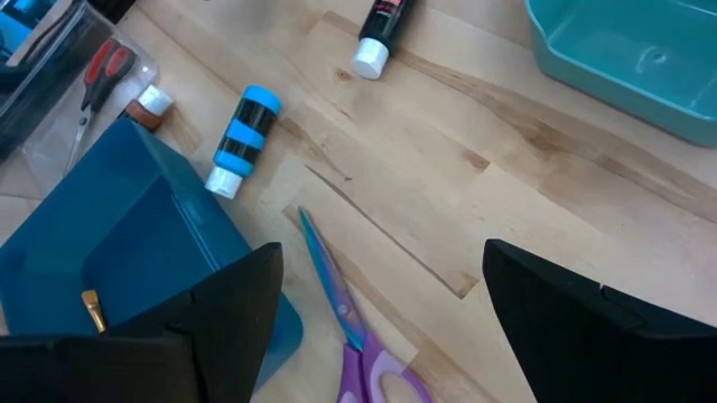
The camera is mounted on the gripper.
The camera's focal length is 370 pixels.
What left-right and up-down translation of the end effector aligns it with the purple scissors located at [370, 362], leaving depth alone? 0.2 cm left and 12.8 cm down
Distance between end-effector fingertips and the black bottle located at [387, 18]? 24.6 cm
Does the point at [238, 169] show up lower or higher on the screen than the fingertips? higher
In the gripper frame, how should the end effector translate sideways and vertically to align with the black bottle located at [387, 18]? 1.3 cm right and 8.8 cm up
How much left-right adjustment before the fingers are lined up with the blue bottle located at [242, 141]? 10.9 cm left
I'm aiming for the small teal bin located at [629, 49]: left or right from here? right
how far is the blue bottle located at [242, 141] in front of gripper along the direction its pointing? 21.3 cm
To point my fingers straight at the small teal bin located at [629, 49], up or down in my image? up
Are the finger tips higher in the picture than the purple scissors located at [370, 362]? yes
